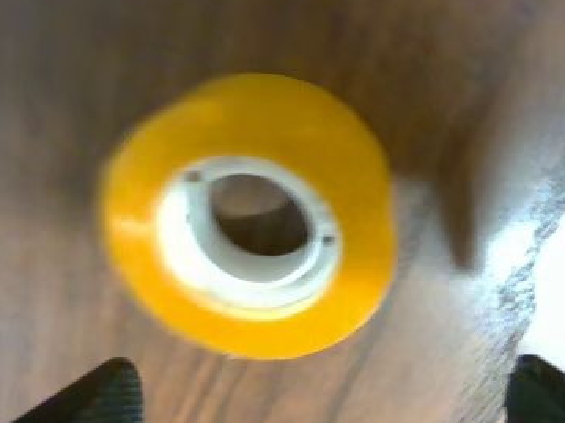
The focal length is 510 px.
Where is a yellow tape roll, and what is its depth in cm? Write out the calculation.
Position in the image: (265, 307)
Opposite edges: (101, 216), (392, 216)
Apparent size = 392 - 101 = 291 px
Real size ≈ 5.6 cm
Depth = focal length × real size / apparent size = 510 × 5.6 / 291 = 9.8 cm
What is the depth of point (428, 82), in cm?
9.5
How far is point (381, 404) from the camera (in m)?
0.134
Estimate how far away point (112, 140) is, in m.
0.110
